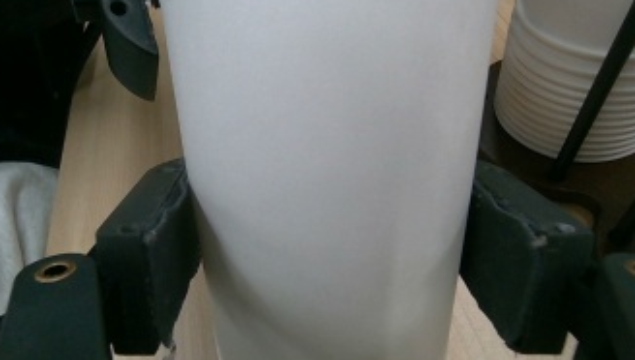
Guess how far the cup wall at x=324, y=126 is from the lens. Report lengths in cm.
~6.1 centimeters
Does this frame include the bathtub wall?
no
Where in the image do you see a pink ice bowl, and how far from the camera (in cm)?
can't see any pink ice bowl
